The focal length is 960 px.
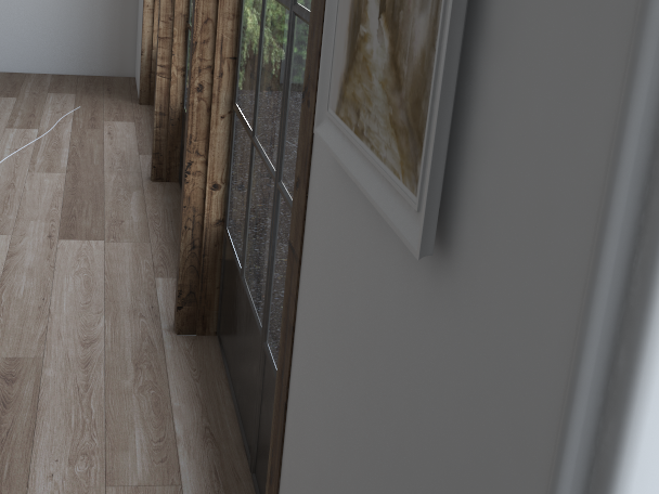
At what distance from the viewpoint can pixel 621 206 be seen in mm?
576

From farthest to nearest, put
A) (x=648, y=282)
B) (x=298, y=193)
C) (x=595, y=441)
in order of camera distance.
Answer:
(x=298, y=193) → (x=595, y=441) → (x=648, y=282)

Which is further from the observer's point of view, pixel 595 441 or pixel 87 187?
pixel 87 187

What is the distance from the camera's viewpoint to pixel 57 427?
9.04 feet

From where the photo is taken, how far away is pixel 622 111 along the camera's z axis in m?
0.56

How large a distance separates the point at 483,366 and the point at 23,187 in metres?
4.24

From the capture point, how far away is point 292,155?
7.25 feet

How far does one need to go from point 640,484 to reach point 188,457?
221cm

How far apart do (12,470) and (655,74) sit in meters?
2.35

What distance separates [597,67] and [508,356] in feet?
0.77

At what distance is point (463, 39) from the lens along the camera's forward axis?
0.82 meters

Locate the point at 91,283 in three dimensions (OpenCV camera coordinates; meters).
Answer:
(-0.93, 0.15, 3.70)

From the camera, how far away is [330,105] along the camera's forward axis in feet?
3.89

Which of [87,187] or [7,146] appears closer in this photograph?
[87,187]

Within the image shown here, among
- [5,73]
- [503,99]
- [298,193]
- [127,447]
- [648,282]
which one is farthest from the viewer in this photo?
[5,73]

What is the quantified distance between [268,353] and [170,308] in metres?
1.22

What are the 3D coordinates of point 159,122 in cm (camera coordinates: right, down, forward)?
(-88, -64, 488)

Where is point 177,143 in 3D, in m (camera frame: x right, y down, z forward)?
(-0.79, -0.54, 4.93)

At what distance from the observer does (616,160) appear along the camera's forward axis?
57 centimetres

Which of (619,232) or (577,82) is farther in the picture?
(577,82)

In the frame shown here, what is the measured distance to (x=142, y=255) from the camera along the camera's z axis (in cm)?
402

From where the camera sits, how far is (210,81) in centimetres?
308

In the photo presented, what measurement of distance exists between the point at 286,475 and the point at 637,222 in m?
1.03
